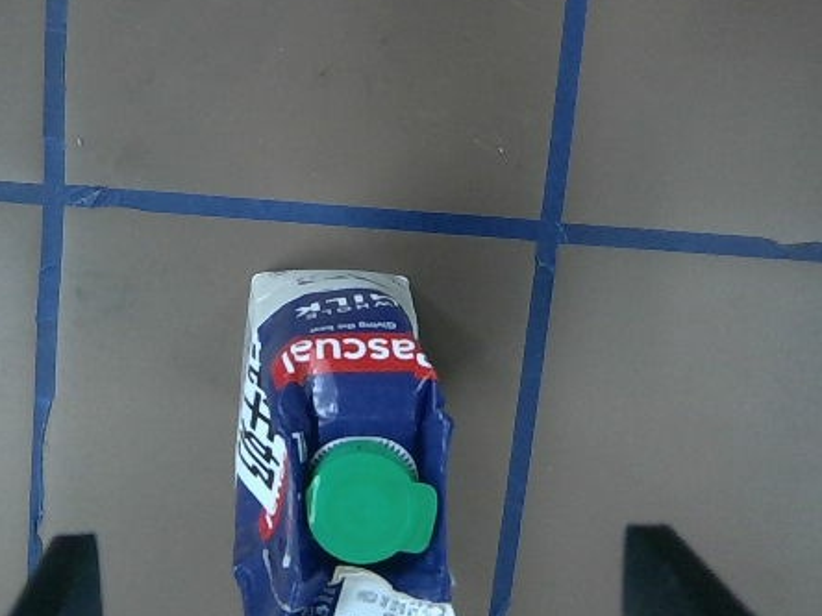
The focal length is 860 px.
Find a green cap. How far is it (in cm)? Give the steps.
Location: (369, 511)
Opposite edges: (306, 500), (435, 500)
Apparent size = 435 - 306 = 129 px
True size: about 3.5 cm
Distance = focal length * true size / apparent size = 860 * 3.5 / 129 = 23.3 cm
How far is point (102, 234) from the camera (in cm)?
41.3
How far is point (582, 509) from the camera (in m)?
0.43
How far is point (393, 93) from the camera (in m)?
0.40
